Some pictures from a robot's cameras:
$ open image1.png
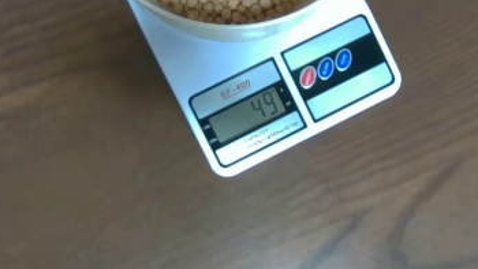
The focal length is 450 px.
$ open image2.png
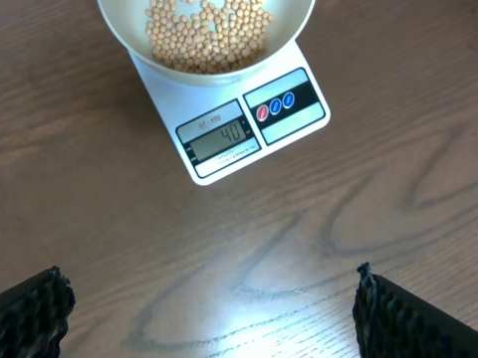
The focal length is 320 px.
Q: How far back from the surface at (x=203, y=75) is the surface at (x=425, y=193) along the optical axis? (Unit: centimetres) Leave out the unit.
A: 12
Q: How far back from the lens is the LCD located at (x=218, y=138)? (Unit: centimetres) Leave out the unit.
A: 31
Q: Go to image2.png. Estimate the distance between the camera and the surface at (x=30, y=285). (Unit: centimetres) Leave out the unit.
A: 8
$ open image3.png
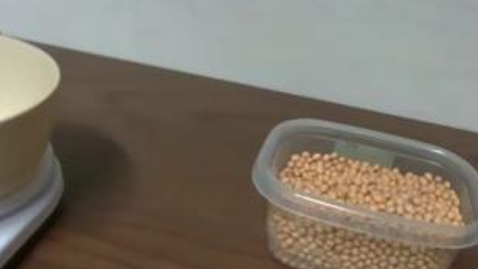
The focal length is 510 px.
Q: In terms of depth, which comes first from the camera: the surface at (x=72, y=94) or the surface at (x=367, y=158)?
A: surface at (x=367, y=158)
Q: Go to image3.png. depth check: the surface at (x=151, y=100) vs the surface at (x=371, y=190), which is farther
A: surface at (x=151, y=100)
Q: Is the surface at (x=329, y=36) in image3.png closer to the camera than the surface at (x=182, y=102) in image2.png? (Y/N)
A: N.
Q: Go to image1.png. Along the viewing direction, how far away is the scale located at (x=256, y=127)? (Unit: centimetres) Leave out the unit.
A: 31
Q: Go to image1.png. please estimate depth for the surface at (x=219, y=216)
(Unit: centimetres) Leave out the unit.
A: 32
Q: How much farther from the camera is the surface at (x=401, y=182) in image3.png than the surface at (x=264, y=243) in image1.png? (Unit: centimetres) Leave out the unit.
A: 5
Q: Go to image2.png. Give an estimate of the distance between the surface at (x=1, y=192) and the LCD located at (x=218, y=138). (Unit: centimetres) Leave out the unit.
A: 22
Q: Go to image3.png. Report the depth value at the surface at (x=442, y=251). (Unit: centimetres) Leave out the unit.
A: 30
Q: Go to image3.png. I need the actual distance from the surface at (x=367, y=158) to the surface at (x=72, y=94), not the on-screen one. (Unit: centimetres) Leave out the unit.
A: 33
